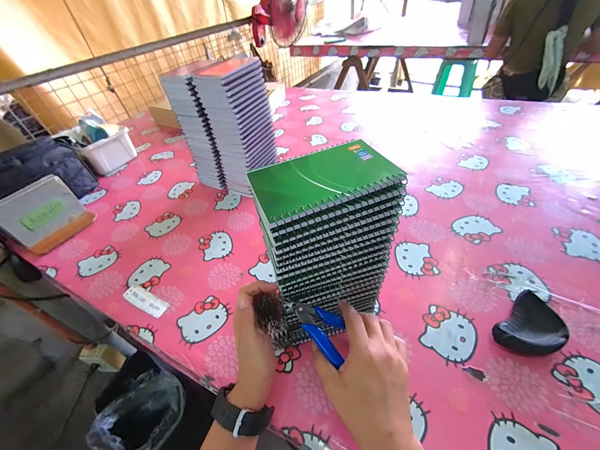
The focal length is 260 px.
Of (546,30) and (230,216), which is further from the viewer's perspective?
(546,30)

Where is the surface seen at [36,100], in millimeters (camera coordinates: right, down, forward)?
(-1025, -484, 1022)

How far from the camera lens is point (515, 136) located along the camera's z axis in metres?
0.781

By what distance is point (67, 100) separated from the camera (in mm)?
1092

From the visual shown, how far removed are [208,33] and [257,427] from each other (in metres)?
1.937

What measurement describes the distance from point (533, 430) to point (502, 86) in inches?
64.09

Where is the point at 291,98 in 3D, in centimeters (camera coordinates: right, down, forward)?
(-4.1, -57.7, 119.9)

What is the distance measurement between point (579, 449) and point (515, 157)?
0.655 metres

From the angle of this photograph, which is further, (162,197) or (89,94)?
(89,94)

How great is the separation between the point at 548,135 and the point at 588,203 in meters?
0.312

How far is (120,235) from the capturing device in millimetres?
640

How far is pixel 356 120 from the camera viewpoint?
0.971 metres

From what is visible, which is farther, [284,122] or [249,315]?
[284,122]

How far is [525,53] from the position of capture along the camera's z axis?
124.9cm

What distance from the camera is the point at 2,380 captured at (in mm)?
1293

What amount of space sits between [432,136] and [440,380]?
0.738 m

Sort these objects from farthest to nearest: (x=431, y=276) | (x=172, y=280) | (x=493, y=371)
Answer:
(x=172, y=280) > (x=431, y=276) > (x=493, y=371)

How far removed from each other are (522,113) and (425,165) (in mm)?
486

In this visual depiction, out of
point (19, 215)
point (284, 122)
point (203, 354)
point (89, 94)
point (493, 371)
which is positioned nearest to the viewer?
point (493, 371)

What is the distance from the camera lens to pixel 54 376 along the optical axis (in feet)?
4.091

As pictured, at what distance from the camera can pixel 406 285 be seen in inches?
18.25

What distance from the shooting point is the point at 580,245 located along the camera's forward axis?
1.577ft

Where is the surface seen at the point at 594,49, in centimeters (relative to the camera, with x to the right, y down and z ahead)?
(143.2, -85.7, 127.6)
